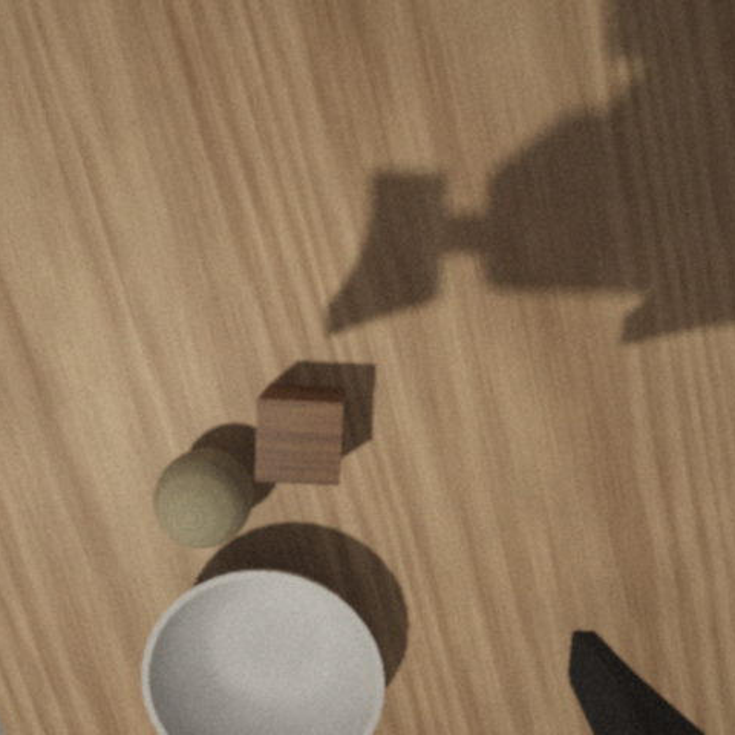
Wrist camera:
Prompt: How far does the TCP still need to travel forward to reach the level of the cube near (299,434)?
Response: 10.9 cm.

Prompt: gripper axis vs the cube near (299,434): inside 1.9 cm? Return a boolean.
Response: True

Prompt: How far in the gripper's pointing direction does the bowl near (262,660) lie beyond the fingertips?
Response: 13.6 cm.

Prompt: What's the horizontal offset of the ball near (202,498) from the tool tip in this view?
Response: 4.1 cm to the left.

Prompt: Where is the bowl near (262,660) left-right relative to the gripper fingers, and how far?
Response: 2.5 cm to the left.

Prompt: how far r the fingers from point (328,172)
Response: 17.9 cm.

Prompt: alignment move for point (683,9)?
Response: 14.3 cm to the right / 16.6 cm up.

